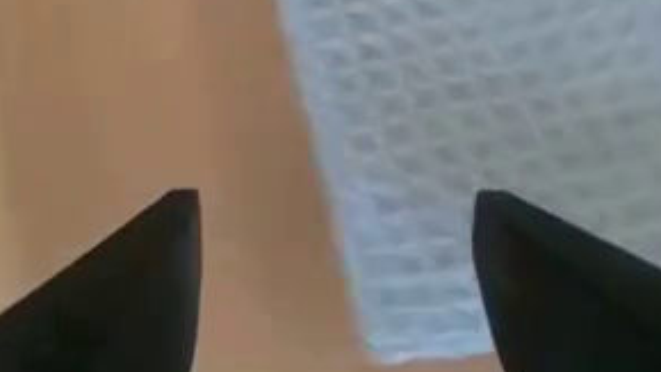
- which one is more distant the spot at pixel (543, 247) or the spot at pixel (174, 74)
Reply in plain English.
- Between the spot at pixel (543, 247) and the spot at pixel (174, 74), the object deeper in the scene is the spot at pixel (174, 74).
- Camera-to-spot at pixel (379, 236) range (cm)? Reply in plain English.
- The spot at pixel (379, 236) lies at roughly 18.4 centimeters from the camera.
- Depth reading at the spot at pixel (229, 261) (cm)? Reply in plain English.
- The z-distance from the camera to the spot at pixel (229, 261) is 19.2 centimeters.
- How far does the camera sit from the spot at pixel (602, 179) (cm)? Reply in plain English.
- Relative to the camera, the spot at pixel (602, 179) sits at a depth of 17.4 centimeters.
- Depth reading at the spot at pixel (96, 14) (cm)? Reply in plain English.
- From the viewpoint of this photo, the spot at pixel (96, 14) is 19.1 centimeters away.
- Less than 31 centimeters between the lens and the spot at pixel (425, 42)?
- yep
